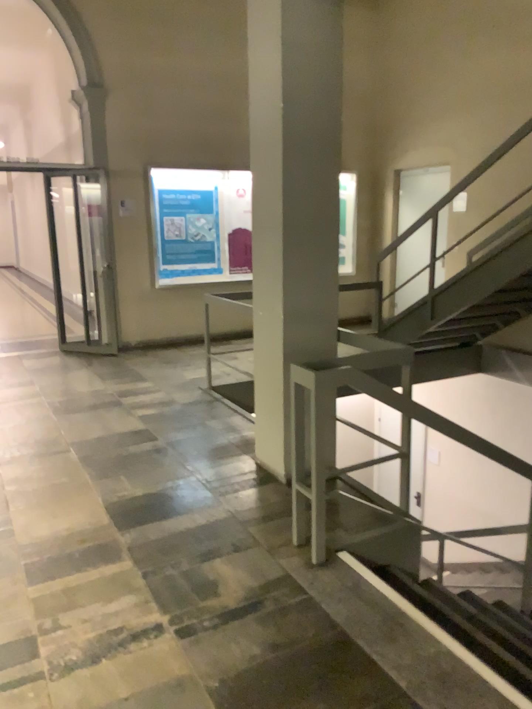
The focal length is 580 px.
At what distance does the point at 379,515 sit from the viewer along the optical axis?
283cm

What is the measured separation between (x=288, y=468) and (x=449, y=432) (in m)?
0.94

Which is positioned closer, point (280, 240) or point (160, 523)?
point (160, 523)

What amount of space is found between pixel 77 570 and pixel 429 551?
210cm

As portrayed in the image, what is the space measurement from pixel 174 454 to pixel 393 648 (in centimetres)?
213

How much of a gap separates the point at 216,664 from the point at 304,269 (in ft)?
6.63

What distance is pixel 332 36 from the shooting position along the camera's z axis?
120 inches

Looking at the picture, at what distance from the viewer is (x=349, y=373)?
2.64 metres

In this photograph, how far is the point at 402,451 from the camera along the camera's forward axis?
10.1ft

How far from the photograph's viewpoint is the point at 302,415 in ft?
9.15

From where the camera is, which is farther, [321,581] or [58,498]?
[58,498]

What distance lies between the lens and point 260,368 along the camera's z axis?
11.5ft

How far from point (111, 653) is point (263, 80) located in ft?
8.94

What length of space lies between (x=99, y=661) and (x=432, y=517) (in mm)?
2509

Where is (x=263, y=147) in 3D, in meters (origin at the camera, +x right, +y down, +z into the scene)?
(-0.01, -1.07, 3.09)

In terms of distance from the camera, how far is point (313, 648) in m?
2.11

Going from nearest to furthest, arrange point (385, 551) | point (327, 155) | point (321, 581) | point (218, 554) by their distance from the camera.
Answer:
1. point (321, 581)
2. point (218, 554)
3. point (385, 551)
4. point (327, 155)

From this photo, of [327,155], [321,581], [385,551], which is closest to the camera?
[321,581]

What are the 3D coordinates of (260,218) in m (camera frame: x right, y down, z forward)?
(-0.02, -0.71, 3.21)

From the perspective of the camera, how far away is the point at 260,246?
10.7 feet

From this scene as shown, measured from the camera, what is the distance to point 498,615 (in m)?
2.80

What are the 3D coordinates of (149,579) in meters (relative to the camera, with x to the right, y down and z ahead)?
(-0.50, 1.01, 2.53)

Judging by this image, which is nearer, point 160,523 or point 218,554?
point 218,554
